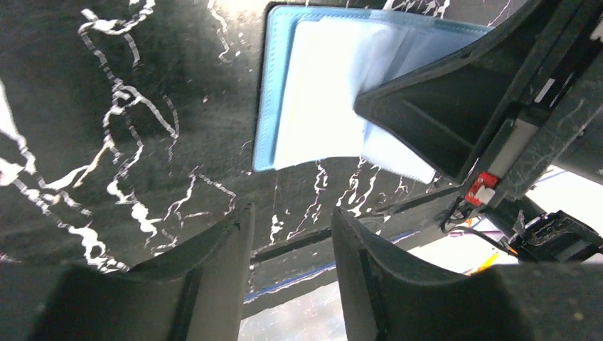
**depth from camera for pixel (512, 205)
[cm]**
about 43.5 centimetres

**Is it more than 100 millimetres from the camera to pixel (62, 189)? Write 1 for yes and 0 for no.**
1

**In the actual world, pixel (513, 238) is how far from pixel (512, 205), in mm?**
about 47 millimetres

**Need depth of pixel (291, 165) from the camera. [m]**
about 0.226 metres

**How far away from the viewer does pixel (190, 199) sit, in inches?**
about 8.1 inches

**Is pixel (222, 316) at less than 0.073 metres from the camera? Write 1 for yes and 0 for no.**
0

